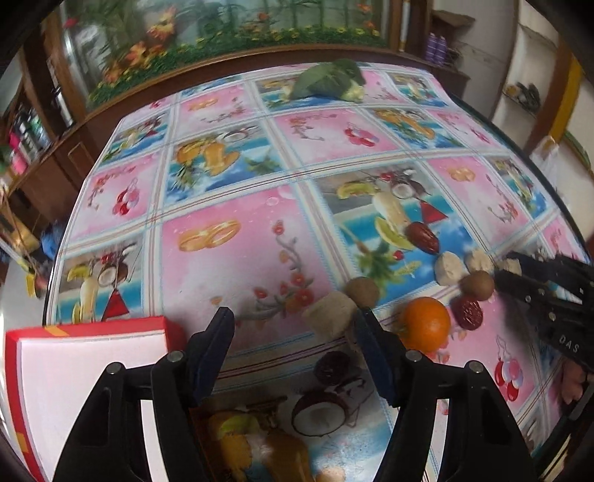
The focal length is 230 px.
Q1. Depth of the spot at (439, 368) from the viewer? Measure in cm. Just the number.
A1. 6.7

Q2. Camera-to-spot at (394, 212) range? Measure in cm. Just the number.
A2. 18.1

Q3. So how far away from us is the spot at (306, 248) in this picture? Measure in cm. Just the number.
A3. 16.6

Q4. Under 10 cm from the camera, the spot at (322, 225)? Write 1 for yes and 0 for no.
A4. 0

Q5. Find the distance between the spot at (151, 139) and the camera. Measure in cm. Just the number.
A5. 27.6

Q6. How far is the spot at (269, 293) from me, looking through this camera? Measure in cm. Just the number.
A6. 14.9

